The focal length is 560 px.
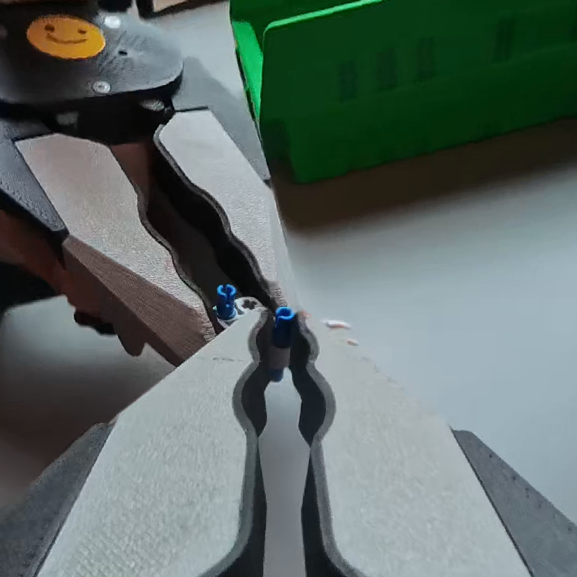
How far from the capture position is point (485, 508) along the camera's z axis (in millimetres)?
76

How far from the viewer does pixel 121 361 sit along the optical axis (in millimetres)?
301

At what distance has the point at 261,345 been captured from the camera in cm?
12.5

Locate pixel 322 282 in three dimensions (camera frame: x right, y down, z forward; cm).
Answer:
(1.9, 0.1, 32.1)

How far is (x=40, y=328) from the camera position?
13.16 inches

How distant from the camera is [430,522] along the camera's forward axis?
0.074 m

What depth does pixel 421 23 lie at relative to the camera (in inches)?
13.21

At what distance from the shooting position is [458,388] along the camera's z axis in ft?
0.816

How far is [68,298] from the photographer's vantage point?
24.4 centimetres

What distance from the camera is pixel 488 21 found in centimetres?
34.2
